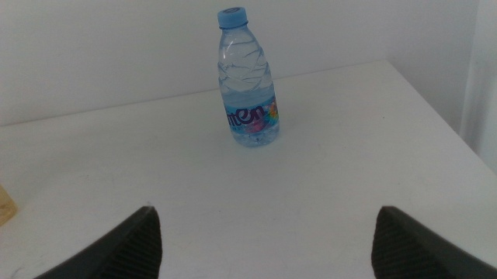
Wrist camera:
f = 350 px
For the jaws to reach the cap located at (231,16), they need to travel 2.6 centimetres left, 6.3 centimetres up and 30.0 centimetres forward.
Horizontally, the bottle located at (245,80) is offset from the gripper to the left.
The bottle located at (245,80) appears at a camera distance of 40.9 centimetres.
